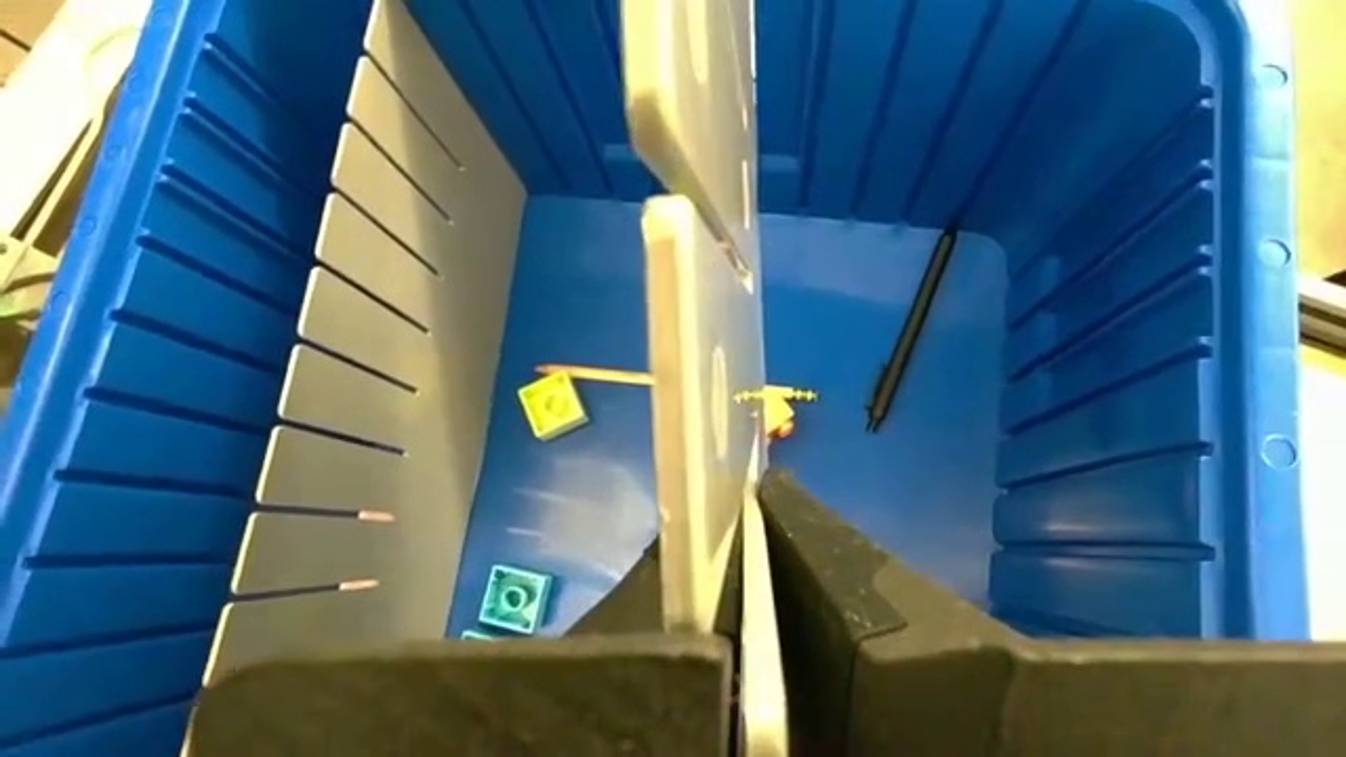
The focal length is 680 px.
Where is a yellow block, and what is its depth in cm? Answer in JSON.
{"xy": [554, 408], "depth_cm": 29.5}
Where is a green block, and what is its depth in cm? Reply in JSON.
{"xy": [516, 587], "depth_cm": 27.4}
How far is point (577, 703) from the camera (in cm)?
3.5
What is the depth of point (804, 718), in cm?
7.4
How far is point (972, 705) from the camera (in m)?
0.040
